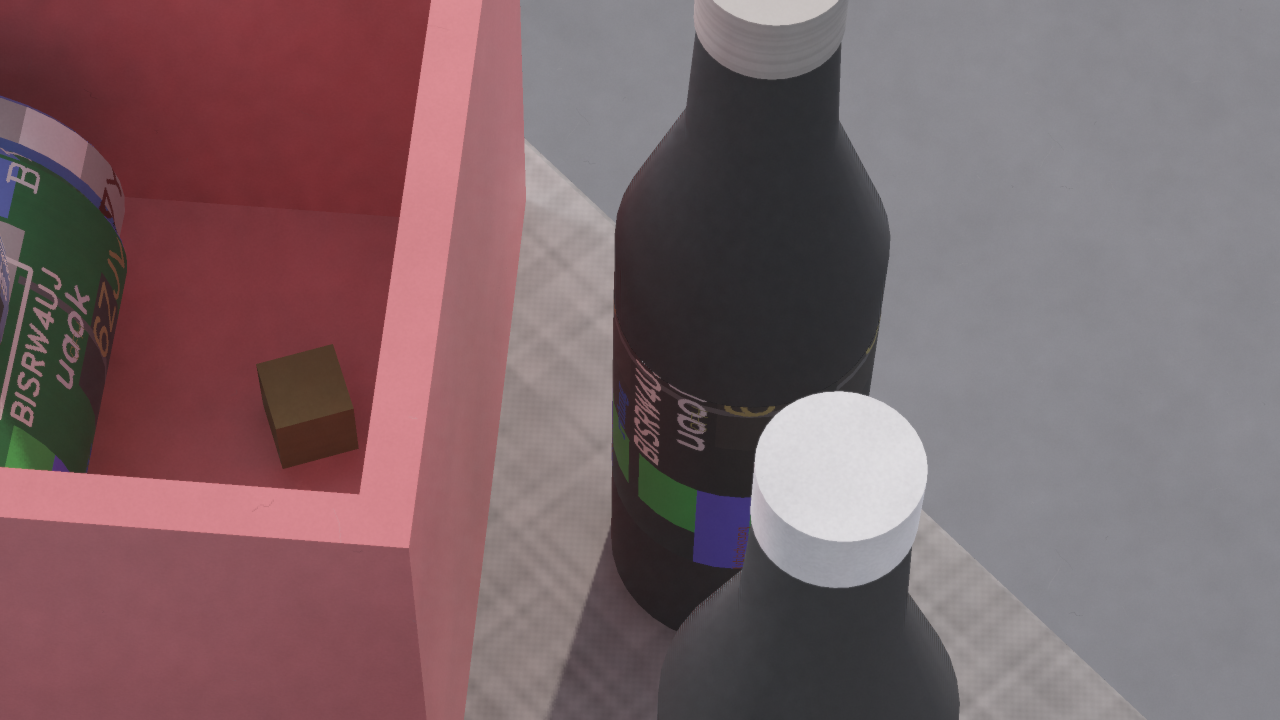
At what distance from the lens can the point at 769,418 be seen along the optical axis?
685 mm

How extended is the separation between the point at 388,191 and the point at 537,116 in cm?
108.3

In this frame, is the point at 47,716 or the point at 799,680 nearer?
the point at 799,680

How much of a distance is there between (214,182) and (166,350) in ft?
0.161

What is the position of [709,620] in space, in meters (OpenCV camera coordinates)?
(0.013, 0.050, 0.599)

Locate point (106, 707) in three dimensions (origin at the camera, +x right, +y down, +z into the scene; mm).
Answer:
(-115, 75, 672)

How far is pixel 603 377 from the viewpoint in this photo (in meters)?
0.819

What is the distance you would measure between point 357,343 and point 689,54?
1.136m

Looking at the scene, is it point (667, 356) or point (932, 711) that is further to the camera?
point (667, 356)

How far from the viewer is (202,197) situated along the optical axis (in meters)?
0.840

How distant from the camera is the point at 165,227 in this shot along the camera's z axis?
838 mm

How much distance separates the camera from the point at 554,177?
0.852 m

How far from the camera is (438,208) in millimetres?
640

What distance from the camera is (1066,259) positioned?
185.9 cm

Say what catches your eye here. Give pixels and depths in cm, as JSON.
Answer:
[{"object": "bottle", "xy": [735, 290], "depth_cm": 65.1}]

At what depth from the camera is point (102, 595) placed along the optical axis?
626 mm

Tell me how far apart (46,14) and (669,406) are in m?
0.201

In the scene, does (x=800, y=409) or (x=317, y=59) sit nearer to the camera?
(x=800, y=409)
